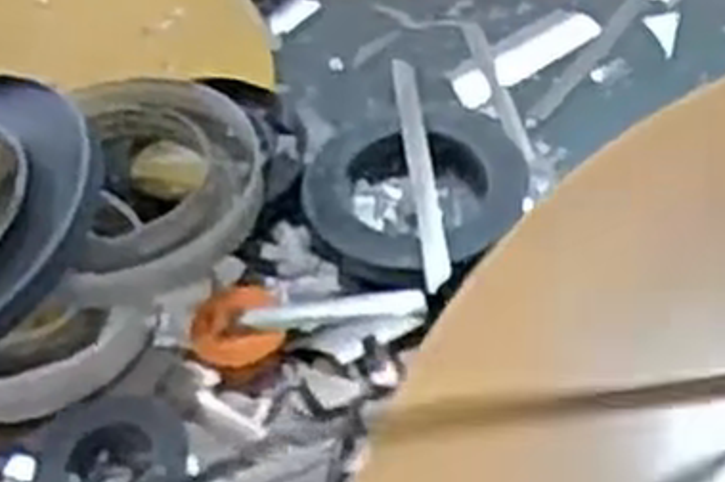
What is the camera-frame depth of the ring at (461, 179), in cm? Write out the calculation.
Edge pixels: (301, 194), (527, 194)
Real size across the line of sight ≈ 12.4 cm
Size in pixels = 527 − 301 = 226 px
Focal length ≈ 1480 px
Distance from the camera = focal length × real size ÷ size in pixels = 1480 × 12.4 ÷ 226 = 81.2 cm
